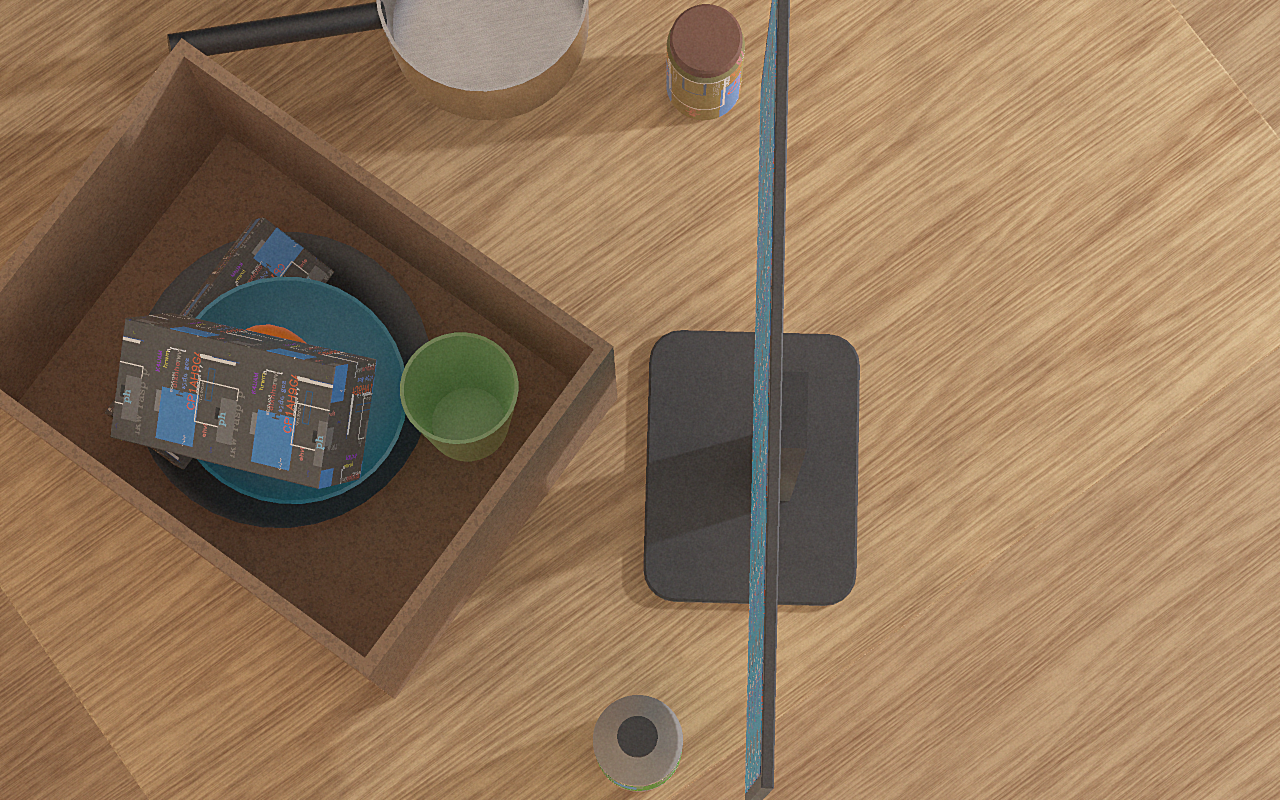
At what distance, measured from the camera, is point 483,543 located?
218.2 cm

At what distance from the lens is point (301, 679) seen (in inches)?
90.81

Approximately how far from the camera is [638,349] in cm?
235.1

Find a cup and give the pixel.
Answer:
(460, 394)

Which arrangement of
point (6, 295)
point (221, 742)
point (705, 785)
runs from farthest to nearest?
point (705, 785) → point (221, 742) → point (6, 295)

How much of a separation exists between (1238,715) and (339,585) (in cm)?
109.3

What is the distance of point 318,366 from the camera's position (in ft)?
6.79

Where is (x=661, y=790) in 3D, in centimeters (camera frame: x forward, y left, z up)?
(229.0, -1.7, -30.8)

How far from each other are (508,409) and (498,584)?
153mm

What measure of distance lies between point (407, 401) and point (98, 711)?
14.23 inches

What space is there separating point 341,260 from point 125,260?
6.97 inches

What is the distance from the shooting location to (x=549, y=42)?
2392 mm

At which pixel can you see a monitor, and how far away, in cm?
[720, 447], 232.7 cm

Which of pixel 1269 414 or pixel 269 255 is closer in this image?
pixel 269 255

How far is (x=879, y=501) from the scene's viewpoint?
2329mm

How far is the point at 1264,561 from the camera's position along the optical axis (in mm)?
3003

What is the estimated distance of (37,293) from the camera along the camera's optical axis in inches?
87.18

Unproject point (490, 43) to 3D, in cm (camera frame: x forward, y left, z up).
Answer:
(239.2, 12.3, 29.4)
